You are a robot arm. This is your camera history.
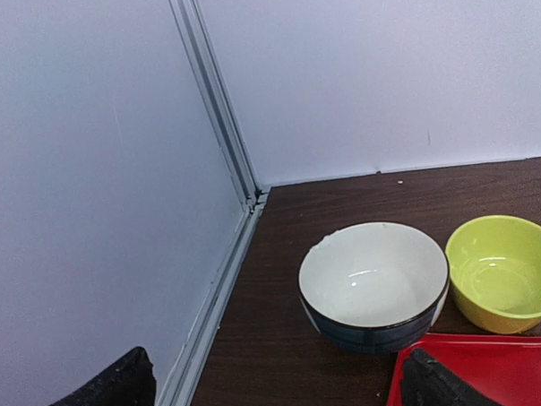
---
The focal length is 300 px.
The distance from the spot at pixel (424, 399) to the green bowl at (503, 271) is 22.3 centimeters.
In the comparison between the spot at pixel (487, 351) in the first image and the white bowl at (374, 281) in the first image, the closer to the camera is the spot at pixel (487, 351) in the first image.
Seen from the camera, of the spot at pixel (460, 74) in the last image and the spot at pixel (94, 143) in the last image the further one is the spot at pixel (460, 74) in the last image.
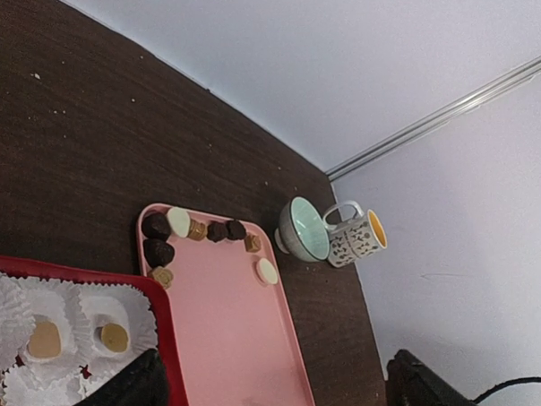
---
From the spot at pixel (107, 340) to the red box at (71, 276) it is 6.0 centimeters.
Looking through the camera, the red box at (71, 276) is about 18.3 centimeters away.
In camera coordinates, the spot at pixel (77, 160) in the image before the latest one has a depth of 21.0 centimeters.
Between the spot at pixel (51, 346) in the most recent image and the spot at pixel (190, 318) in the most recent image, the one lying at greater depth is the spot at pixel (190, 318) in the most recent image.
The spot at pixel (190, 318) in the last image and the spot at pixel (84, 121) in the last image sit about 24.7 centimeters from each other.
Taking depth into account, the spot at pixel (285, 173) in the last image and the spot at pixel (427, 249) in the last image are 41.1 centimeters apart.
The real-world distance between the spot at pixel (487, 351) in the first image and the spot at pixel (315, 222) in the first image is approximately 26.0 centimeters.
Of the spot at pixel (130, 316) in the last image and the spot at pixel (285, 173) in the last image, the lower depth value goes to the spot at pixel (130, 316) in the last image.
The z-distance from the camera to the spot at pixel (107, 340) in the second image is 19.9 centimeters.
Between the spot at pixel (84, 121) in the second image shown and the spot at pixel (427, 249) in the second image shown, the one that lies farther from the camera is the spot at pixel (427, 249) in the second image shown.
